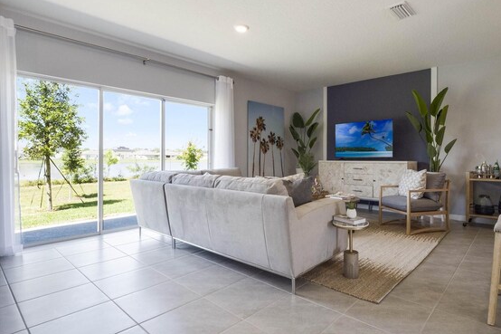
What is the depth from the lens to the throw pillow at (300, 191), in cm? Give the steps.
Opposite edges: (298, 179), (298, 206)
Real span across the line of sight: about 22.7 cm
Span in the image = 206 - 179 = 27 px
Focal length: about 270 px
Depth = focal length * real span / span in the image = 270 * 22.7 / 27 = 227.0 cm
